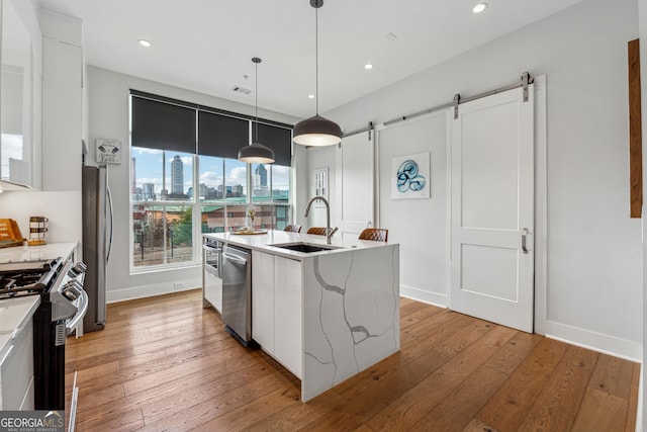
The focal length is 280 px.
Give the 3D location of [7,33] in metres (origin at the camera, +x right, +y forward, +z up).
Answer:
(-1.88, 1.67, 1.08)

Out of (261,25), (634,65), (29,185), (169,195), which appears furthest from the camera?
(169,195)

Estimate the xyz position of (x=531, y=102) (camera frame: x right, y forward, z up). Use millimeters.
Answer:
(2039, 2760, 1111)

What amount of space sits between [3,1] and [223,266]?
226 centimetres

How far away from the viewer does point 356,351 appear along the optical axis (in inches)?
82.0

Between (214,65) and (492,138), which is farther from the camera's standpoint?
(214,65)

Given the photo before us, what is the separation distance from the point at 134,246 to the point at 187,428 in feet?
10.5

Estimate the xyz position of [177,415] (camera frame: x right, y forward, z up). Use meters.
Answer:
(-0.87, 1.68, -1.19)

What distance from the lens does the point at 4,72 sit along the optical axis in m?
1.66

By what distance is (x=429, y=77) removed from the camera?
367cm

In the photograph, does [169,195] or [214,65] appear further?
[169,195]

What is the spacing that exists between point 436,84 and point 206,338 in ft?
12.9

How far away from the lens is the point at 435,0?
2504 mm

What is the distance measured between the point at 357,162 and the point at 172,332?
11.3 feet

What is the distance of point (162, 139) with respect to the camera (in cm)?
412

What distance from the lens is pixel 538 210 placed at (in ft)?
9.04

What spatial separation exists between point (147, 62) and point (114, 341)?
3.23m

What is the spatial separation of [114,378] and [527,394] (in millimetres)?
2861

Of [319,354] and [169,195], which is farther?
[169,195]

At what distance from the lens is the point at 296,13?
105 inches

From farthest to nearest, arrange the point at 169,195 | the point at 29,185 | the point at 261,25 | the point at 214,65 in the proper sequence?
the point at 169,195 → the point at 214,65 → the point at 261,25 → the point at 29,185

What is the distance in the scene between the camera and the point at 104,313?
9.47 feet

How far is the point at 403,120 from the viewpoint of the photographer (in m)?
3.94
